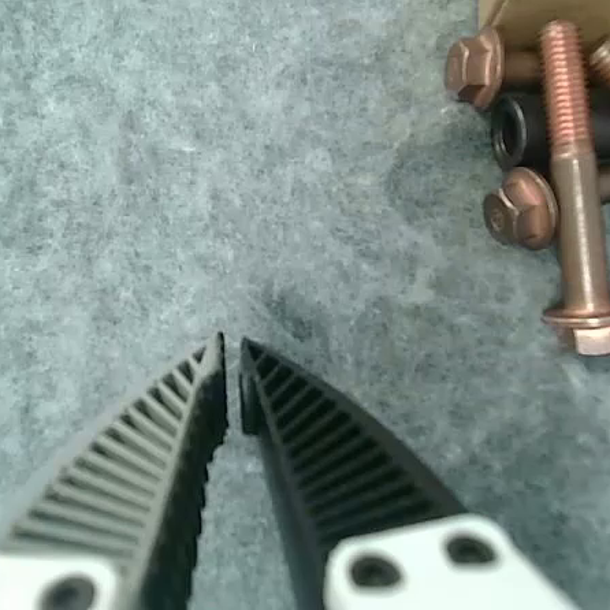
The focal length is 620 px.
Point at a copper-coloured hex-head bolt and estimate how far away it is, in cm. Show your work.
Position in the image: (520, 212)
Edge pixels: (520, 168), (520, 245)
Size in pixels = 245 − 168 = 77 px
Actual size ≈ 1.6 cm
Distance from the camera = focal length × actual size / size in pixels = 620 × 1.6 / 77 = 12.9 cm
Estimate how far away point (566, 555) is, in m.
0.130
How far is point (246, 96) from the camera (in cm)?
14.9
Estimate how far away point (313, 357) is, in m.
0.139
